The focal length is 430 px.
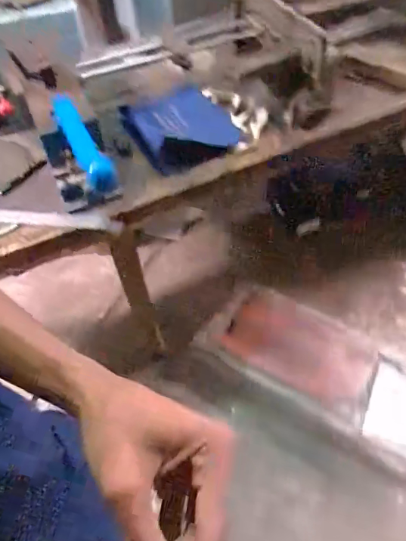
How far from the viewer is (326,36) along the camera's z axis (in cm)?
82.1

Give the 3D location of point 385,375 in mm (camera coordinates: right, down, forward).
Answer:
(530, 304, 1301)

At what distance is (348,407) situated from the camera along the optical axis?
1.206 m

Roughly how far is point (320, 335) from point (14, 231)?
0.905 meters

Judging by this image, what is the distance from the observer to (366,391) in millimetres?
1202

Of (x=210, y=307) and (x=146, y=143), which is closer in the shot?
(x=146, y=143)

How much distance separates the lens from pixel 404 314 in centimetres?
161.0

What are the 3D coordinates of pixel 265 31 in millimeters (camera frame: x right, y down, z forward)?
(139, -533, 957)

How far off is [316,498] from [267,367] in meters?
0.363

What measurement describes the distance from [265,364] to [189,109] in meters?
0.762

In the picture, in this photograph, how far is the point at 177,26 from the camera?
5.216 feet

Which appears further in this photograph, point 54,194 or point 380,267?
point 380,267

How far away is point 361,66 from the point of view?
35.67 inches

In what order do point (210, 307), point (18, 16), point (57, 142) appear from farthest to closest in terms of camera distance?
1. point (210, 307)
2. point (18, 16)
3. point (57, 142)

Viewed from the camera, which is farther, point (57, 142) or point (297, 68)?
point (297, 68)

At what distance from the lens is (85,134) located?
959 mm

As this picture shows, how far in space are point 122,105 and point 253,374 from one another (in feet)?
2.801

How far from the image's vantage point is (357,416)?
1.187 m

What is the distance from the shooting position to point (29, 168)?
33.81 inches

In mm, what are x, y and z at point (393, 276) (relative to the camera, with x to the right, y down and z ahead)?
(687, 22, 1599)

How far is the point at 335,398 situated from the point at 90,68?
40.81 inches

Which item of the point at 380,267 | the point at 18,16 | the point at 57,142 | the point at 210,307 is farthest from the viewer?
the point at 380,267

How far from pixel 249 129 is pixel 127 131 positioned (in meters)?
0.270
